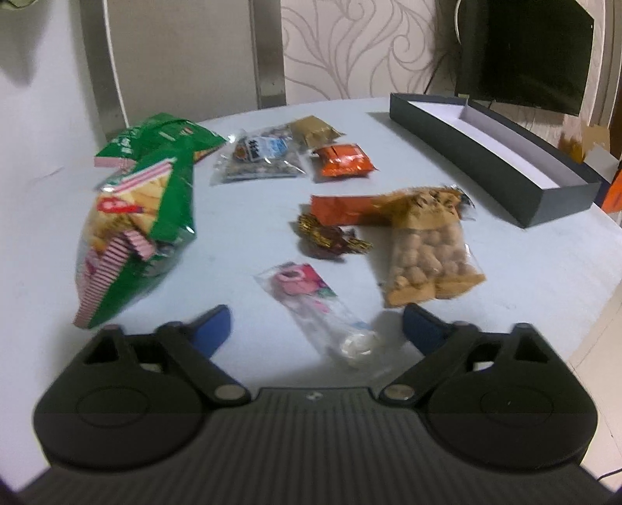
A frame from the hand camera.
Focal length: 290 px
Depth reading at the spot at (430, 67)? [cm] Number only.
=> 64.3
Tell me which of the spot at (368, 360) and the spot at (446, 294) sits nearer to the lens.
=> spot at (368, 360)
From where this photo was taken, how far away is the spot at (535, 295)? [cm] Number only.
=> 16.4
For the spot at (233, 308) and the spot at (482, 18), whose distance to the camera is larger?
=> spot at (482, 18)
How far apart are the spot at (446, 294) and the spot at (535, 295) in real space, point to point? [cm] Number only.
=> 7.9
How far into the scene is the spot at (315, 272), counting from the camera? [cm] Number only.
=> 18.8
